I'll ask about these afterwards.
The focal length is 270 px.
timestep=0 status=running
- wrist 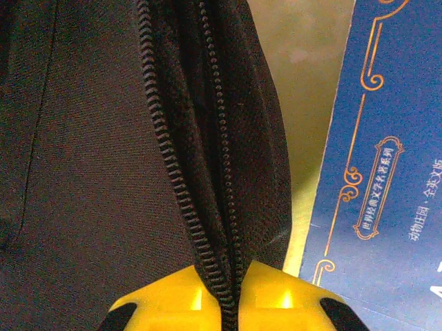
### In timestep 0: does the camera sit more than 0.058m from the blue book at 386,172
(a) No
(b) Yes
(b)

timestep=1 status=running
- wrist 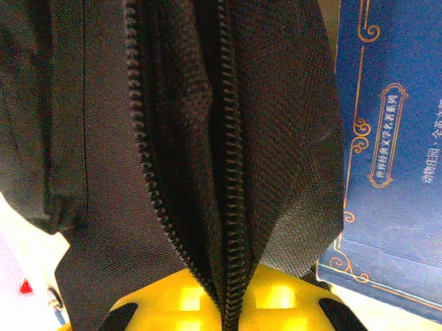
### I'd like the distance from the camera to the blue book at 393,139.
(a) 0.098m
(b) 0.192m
(a)

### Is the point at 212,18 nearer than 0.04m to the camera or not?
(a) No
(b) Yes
(a)

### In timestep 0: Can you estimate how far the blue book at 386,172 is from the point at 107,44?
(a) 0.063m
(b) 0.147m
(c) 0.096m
(b)

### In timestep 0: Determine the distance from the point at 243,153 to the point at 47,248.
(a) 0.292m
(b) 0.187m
(b)

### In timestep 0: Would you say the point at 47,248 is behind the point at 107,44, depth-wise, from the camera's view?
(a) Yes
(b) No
(a)

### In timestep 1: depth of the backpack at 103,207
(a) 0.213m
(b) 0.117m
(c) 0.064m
(a)

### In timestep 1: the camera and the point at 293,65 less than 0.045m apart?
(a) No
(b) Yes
(a)

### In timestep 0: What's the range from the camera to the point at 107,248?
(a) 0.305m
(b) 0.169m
(b)

